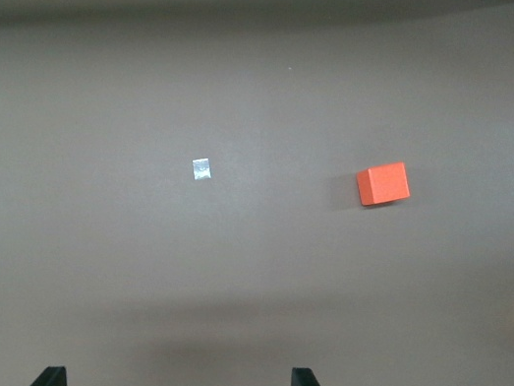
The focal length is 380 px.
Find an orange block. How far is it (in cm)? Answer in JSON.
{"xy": [383, 183], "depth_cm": 51.8}
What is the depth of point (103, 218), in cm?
57.3
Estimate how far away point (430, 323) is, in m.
0.561
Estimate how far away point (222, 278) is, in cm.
57.0
